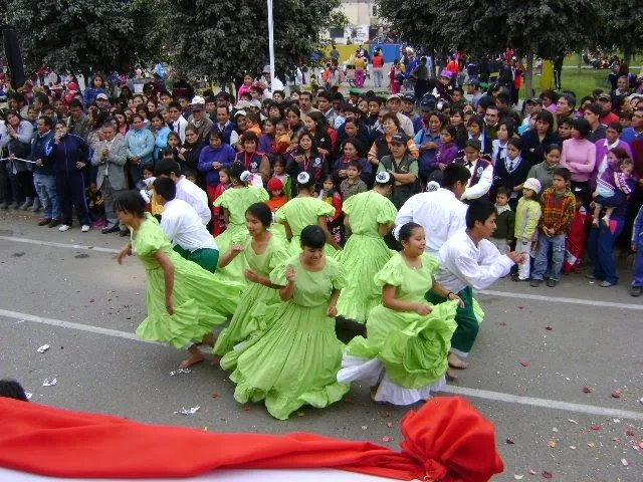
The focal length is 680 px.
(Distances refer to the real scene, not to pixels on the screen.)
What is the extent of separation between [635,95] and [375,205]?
5908 mm

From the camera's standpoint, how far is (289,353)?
531 cm

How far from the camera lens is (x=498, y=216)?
26.7 feet

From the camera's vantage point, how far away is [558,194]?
7.73 meters

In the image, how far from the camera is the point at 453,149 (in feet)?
28.5

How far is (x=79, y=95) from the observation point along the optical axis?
15.7 m

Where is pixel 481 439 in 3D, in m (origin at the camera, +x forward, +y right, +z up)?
(2.27, 0.53, -0.66)

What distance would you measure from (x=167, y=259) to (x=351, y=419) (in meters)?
1.98

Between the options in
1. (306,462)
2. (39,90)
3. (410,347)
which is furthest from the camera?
(39,90)

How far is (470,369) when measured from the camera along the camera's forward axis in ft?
19.7

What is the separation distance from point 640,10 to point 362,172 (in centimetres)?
1145

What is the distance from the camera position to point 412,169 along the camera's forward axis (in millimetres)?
8336

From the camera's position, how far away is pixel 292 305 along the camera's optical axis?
5367mm

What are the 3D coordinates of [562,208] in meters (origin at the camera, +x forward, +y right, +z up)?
(7.74, 2.73, 0.37)

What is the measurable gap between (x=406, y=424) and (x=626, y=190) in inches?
244

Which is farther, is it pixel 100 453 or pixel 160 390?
pixel 160 390

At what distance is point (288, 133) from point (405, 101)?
1.97m

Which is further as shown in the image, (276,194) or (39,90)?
(39,90)

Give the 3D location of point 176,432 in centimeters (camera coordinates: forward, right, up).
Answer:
(238, -51, -67)

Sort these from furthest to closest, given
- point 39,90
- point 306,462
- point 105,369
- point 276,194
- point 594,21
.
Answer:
point 39,90
point 594,21
point 276,194
point 105,369
point 306,462

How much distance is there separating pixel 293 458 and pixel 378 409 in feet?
10.7

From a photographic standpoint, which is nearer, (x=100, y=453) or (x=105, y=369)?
(x=100, y=453)

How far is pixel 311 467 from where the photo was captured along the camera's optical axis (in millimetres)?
2229
